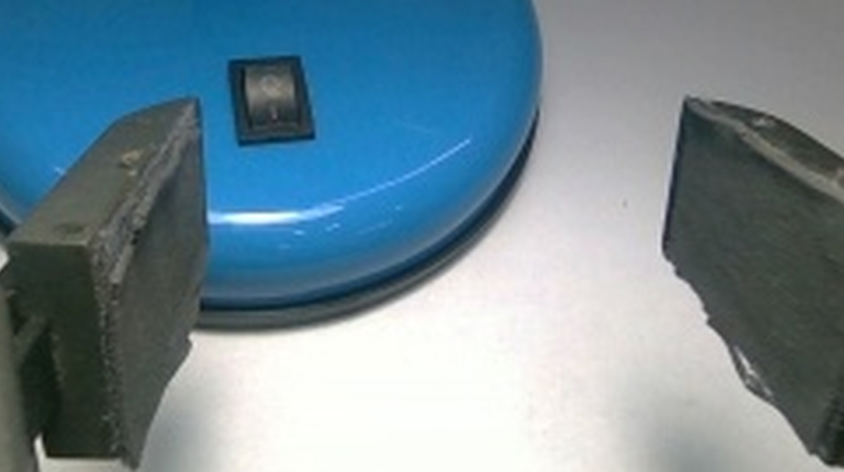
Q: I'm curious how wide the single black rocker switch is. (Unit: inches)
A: 0.5
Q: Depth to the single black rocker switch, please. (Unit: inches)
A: 5.9
